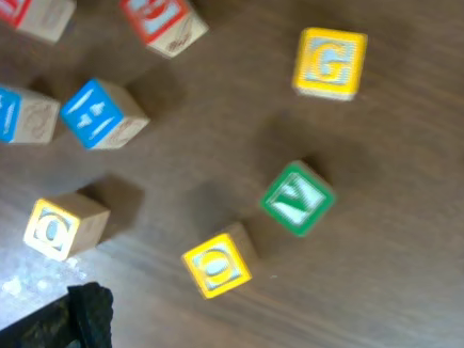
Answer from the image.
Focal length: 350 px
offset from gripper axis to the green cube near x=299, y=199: Right by 0.4 inches, down by 0.8 inches
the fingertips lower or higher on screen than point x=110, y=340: Higher
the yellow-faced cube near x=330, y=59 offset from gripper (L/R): Right by 1.0 inches
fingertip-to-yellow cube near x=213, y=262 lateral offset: Left by 1.5 inches
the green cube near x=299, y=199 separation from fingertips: 3.8 inches
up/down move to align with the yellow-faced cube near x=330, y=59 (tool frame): Up by 1.9 inches
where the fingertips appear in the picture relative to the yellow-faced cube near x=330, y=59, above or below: Below
